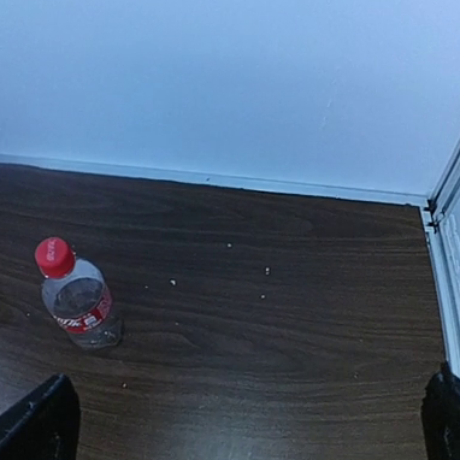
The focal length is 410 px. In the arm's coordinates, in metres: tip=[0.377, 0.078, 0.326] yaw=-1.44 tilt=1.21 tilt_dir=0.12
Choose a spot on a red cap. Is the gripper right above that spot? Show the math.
Red cap: at (55, 260)
Going straight down, the gripper lands: below the image
Offset right in the image ~ -0.149 m
Offset up in the image ~ 0.144 m
Image right, in the arm's axes = (cos(yaw), sin(yaw)) = (cos(-1.44), sin(-1.44)) = (0.130, -0.991)
Image up, in the arm's axes = (-sin(yaw), cos(yaw)) = (0.991, 0.130)
Move = offset right * image right + offset up * image up = -0.149 * (0.130, -0.991) + 0.144 * (0.991, 0.130) = (0.123, 0.166) m
Target = tip + move = (0.377, 0.078) + (0.123, 0.166) = (0.500, 0.244) m
Distance to move = sqrt(0.123**2 + 0.166**2) = 0.207 m
Lined up (within 0.02 m)? 0.207 >= 0.02, so no
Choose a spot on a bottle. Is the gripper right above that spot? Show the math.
Bottle: at (75, 290)
Going straight down, the gripper lands: below the image
Offset right in the image ~ -0.145 m
Offset up in the image ~ 0.141 m
Image right, in the arm's axes = (cos(yaw), sin(yaw)) = (cos(-1.44), sin(-1.44)) = (0.130, -0.991)
Image up, in the arm's axes = (-sin(yaw), cos(yaw)) = (0.991, 0.130)
Move = offset right * image right + offset up * image up = -0.145 * (0.130, -0.991) + 0.141 * (0.991, 0.130) = (0.121, 0.162) m
Target = tip + move = (0.377, 0.078) + (0.121, 0.162) = (0.498, 0.240) m
Distance to move = sqrt(0.121**2 + 0.162**2) = 0.202 m
Lined up (within 0.02 m)? 0.202 >= 0.02, so no
